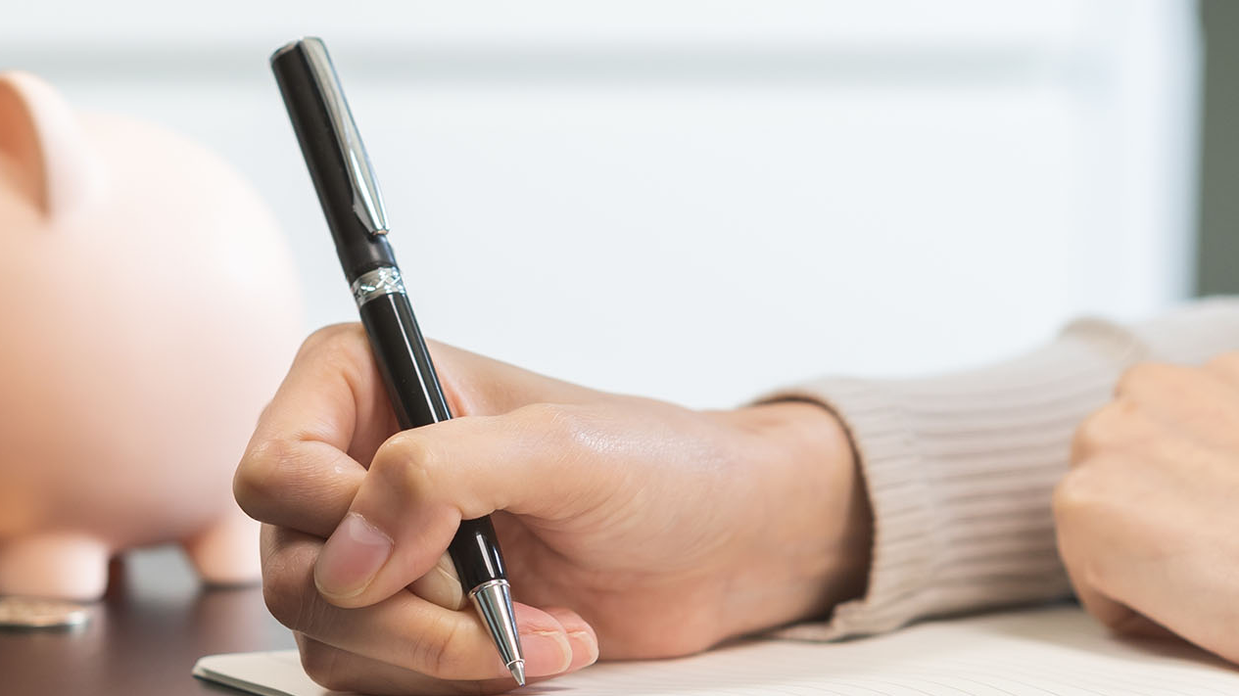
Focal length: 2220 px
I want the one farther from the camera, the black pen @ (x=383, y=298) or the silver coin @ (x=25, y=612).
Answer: The silver coin
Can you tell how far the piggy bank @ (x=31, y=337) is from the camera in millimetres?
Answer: Around 513 mm
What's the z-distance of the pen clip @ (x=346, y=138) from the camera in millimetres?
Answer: Around 422 mm
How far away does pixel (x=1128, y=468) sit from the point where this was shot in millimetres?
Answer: Around 452 mm
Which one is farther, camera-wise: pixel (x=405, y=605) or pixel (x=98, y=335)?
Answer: Pixel (x=98, y=335)
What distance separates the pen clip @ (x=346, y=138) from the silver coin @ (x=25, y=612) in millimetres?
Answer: Around 153 mm
